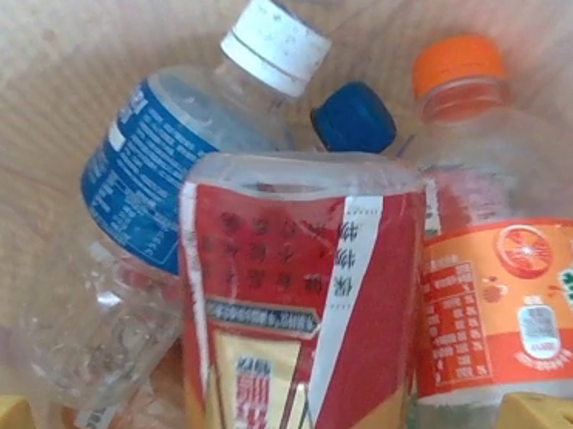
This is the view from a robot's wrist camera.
Question: Give me the range from the camera to pixel <45, 372>. No need to be exact. Spell it out.
Answer: two hundred twenty millimetres

Question: Judging by depth only, is pixel <337, 13> nearer to the viewer than pixel <308, 406>?
Answer: no

Question: Tell me if pixel <332, 13> is beyond 100 millimetres from the camera.
Answer: yes

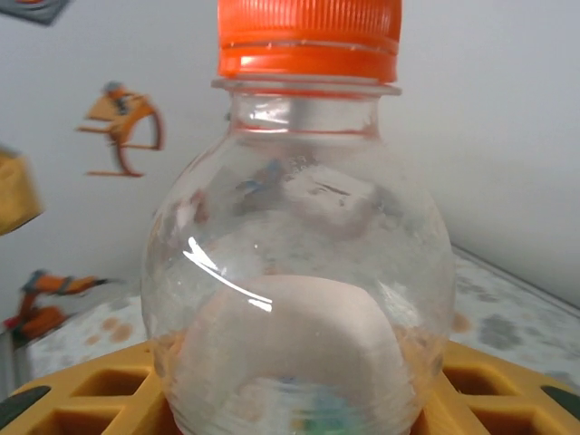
Question: Give me the range from the camera to pixel <483, 206>. No need to be exact. Spell it out.
Answer: six hundred twenty-four millimetres

Question: Judging by depth only, is pixel <534, 61> nearer to the viewer than pixel <42, 85>?
Answer: yes

Question: Tell me if pixel <173, 89> is beyond 2000 millimetres from the camera.
Answer: no

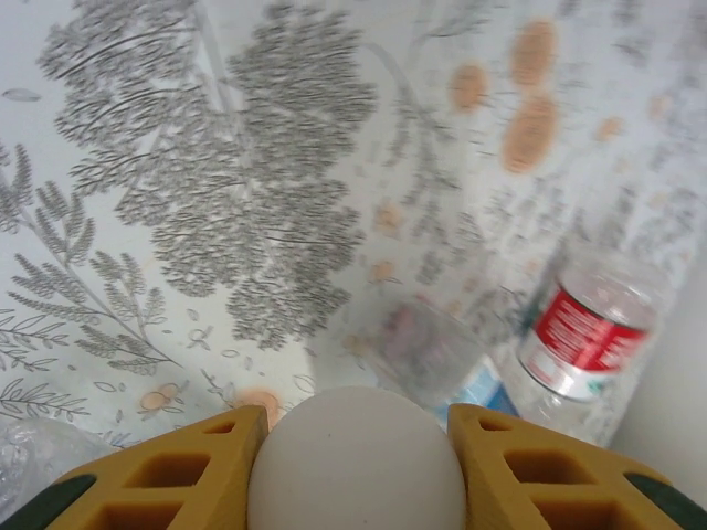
Question: Give me the range from the camera to pixel <537, 115>. No need to be exact. Spell it out.
Answer: two hundred twenty-one millimetres

Question: Judging by depth only, is pixel <567, 269> nearer to the viewer than pixel <253, 435>?
Answer: no

Question: Tell me if pixel <384, 233> is beyond 400 millimetres from the camera.
Answer: no

